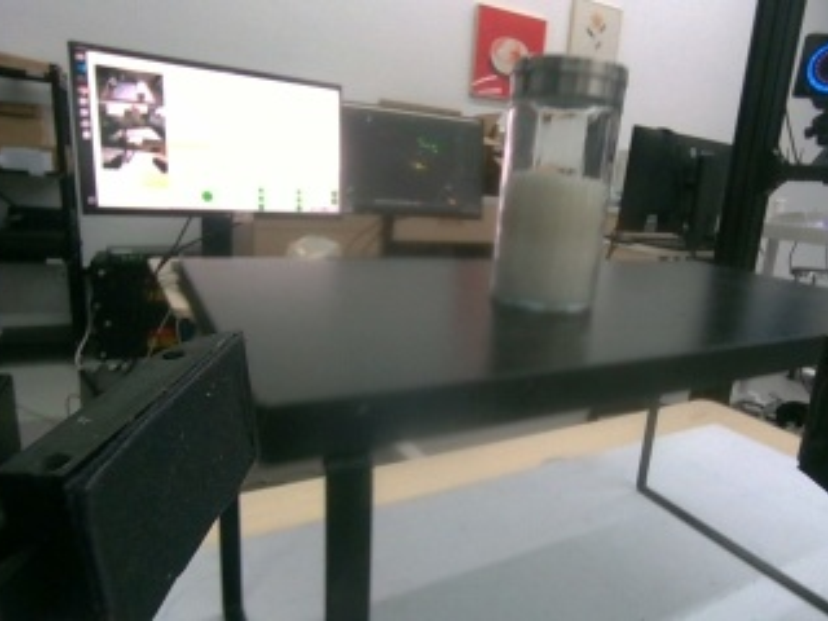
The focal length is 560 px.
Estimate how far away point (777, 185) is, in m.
1.396
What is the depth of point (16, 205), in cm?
240.2
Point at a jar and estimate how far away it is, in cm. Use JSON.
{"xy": [570, 89], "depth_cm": 21.8}
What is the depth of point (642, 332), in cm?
21.6
